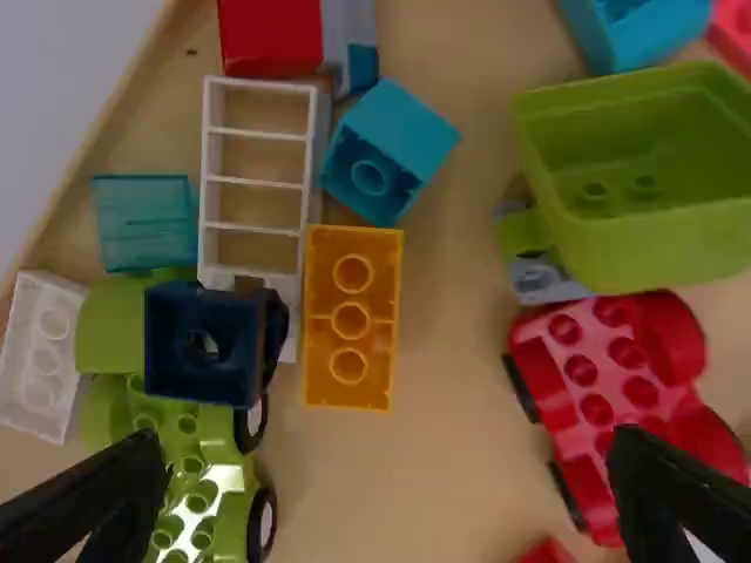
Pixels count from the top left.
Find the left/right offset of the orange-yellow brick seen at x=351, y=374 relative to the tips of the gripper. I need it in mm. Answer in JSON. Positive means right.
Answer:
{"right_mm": -12}
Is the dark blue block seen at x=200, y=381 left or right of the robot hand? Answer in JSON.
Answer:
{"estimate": "left"}
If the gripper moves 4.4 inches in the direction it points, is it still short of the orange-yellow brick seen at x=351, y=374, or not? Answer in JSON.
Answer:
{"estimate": false}
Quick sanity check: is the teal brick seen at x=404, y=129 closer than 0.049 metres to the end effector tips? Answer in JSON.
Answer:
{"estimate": false}
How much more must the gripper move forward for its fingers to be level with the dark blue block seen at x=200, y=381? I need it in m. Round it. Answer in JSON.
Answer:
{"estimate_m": 0.04}
